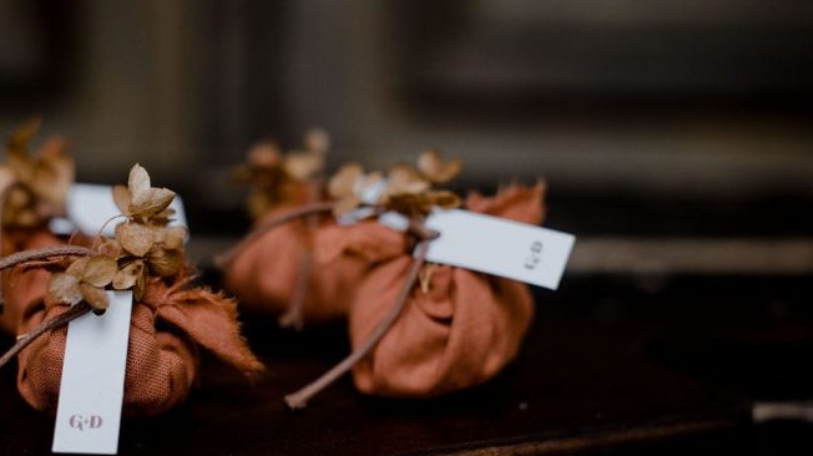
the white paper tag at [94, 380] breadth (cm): 1.8
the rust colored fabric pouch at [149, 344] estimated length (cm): 6.8
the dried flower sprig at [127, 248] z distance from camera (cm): 42.9
